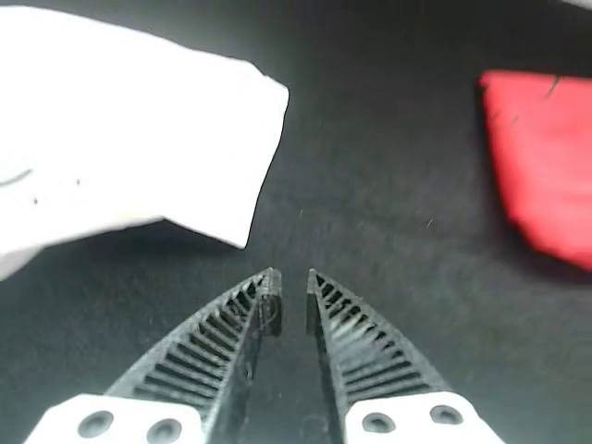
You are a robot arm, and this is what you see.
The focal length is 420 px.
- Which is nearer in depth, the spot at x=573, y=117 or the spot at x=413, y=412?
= spot at x=413, y=412
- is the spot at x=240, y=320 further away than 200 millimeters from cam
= Nope
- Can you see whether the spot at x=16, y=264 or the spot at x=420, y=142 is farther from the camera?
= spot at x=420, y=142
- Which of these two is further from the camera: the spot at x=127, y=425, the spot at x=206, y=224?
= spot at x=206, y=224
